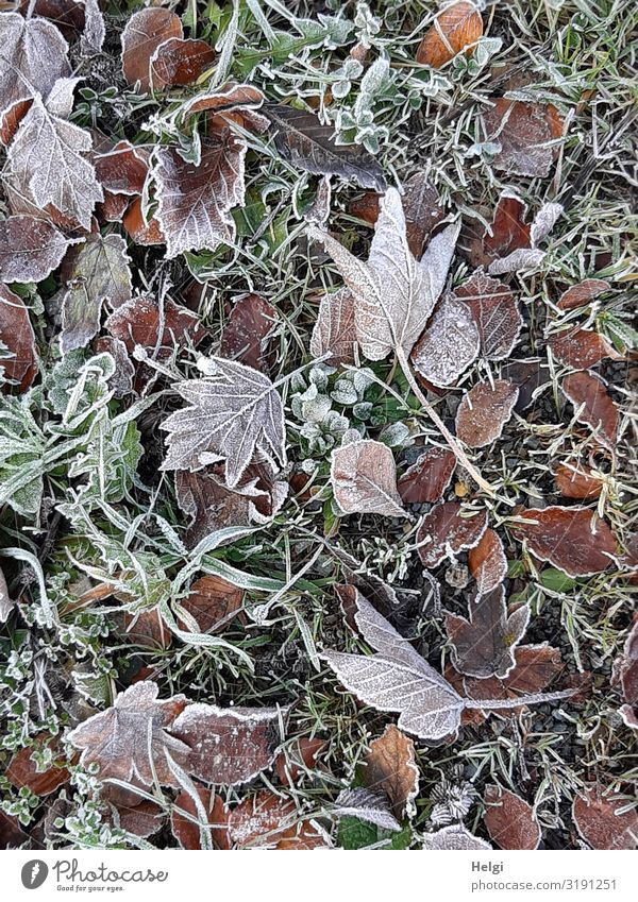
I need to know if the frost-covered leaf @ 391,282 is closer than 200 cm to the camera. Answer yes or no. Answer: Yes.
Can you tell how far the maple leaf @ 54,164 is from the camera, in centimetres? Answer: 74.5
Let me know the depth of point 375,130. Give it in centimetres. Answer: 73.6
Is the brown leaf @ 133,736 less than 90 cm from the camera? Answer yes or no. Answer: Yes.
Quick sanity check: point 205,103 more than 100 cm out from the camera? Answer yes or no. Answer: No.
How far does the camera sit from point 90,329, in centimetres? Answer: 74.8
